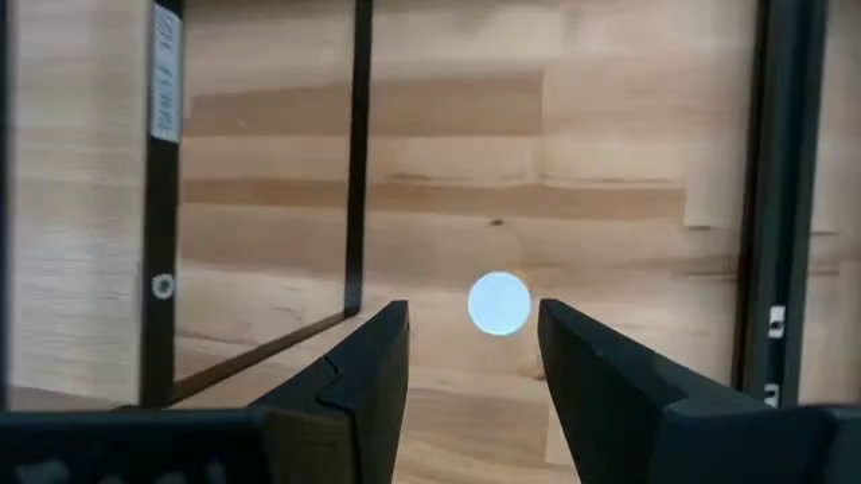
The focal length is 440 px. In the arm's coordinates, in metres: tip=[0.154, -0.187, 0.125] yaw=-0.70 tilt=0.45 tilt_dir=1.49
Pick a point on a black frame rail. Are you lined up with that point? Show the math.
Black frame rail: at (778, 301)
Going straight down, the gripper lands at: (524, 276)
Error right in the image ≈ 0.117 m
Error up in the image ≈ -0.007 m
Image right, in the arm's axes = (cos(yaw), sin(yaw)) = (cos(-0.70), sin(-0.70)) = (0.765, -0.644)
Image up, in the arm's axes = (-sin(yaw), cos(yaw)) = (0.644, 0.765)
Move = error right × image right + error up × image up = 0.117 × (0.765, -0.644) + (-0.007) × (0.644, 0.765) = (0.085, -0.081) m
Goal = tip + move = (0.154, -0.187) + (0.085, -0.081) = (0.239, -0.268) m
Length of the move = √(0.085² + (-0.081)²) = 0.117 m
Lined up (within 0.02 m)? 0.117 ≥ 0.02, so no
